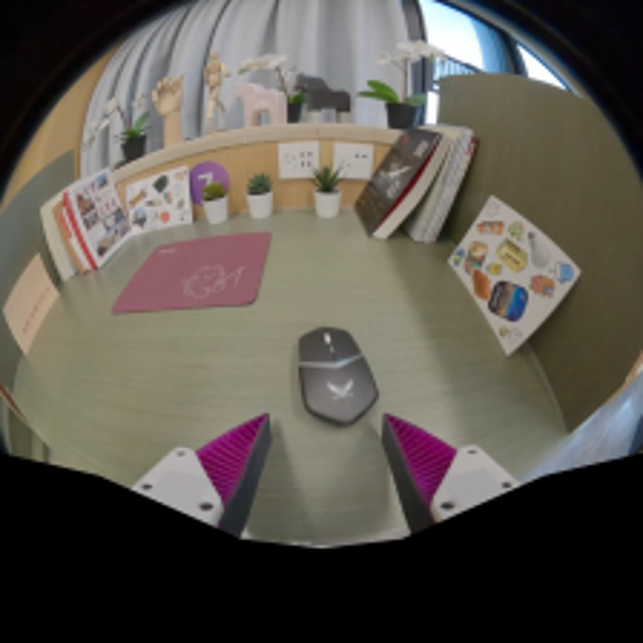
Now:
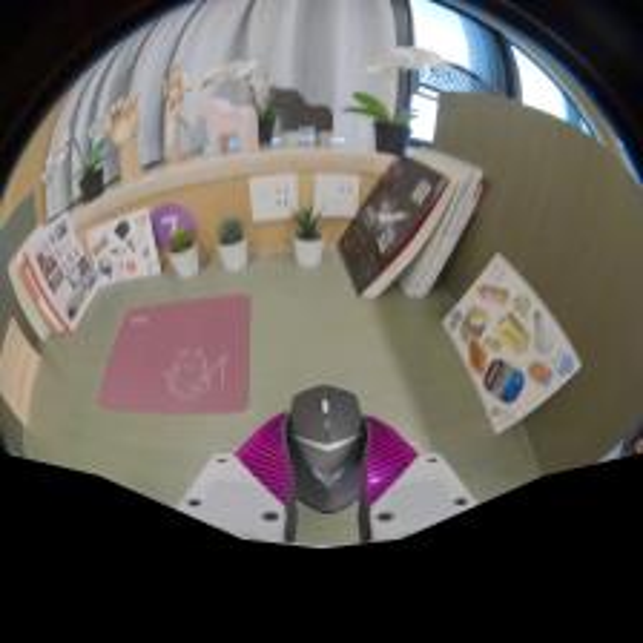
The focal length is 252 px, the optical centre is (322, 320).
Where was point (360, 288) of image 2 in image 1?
[371, 231]
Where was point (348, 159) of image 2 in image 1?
[363, 130]
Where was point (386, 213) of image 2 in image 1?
[394, 171]
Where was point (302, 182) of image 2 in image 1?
[323, 147]
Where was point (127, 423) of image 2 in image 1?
[136, 321]
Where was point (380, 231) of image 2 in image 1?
[389, 183]
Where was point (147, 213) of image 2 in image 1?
[186, 170]
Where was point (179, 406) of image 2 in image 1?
[190, 303]
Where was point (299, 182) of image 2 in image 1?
[321, 147]
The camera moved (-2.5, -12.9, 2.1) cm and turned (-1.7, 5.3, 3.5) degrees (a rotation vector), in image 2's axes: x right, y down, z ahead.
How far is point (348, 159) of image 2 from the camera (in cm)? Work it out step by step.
In image 1: (363, 130)
Lens distortion: too large to triangulate
Depth by eye ≈ 40.0 cm
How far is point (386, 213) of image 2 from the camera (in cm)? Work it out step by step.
In image 1: (394, 171)
Lens distortion: too large to triangulate
Depth by eye ≈ 39.7 cm
